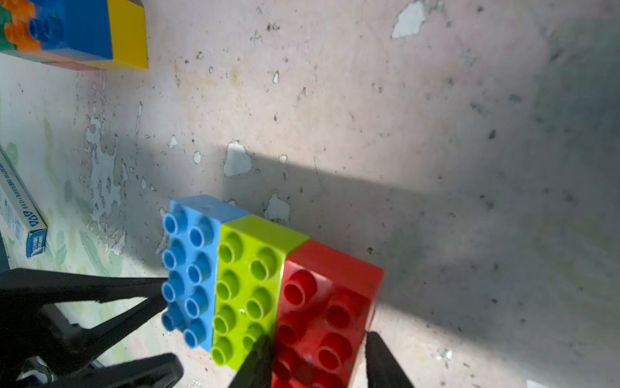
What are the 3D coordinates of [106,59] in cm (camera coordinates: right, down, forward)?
(-11.6, -7.1, 14.2)

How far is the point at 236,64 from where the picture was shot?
129 mm

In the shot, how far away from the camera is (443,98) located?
0.289 feet

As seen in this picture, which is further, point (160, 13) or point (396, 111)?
point (160, 13)

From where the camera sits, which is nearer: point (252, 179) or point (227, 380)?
point (252, 179)

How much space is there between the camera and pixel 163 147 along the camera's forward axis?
0.17 meters

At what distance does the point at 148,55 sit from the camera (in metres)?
0.16

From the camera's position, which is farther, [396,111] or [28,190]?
[28,190]

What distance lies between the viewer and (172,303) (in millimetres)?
118

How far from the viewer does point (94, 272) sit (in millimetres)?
246

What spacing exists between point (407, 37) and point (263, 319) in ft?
0.37

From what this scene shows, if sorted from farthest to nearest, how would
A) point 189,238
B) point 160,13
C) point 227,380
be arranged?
point 227,380 → point 160,13 → point 189,238

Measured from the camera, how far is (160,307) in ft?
0.50

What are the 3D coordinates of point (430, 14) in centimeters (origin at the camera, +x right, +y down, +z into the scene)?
(4.3, -5.9, 8.7)

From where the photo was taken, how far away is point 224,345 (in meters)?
0.10

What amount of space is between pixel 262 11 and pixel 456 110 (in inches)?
3.80

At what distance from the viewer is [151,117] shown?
0.553 feet

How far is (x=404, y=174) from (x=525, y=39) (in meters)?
0.05

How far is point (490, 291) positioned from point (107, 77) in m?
0.27

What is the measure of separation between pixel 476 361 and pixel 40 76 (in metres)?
0.38

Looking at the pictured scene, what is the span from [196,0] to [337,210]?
0.13m

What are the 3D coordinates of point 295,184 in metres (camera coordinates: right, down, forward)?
(-0.007, -0.004, 0.122)

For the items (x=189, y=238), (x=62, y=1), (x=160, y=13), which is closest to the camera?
(x=189, y=238)
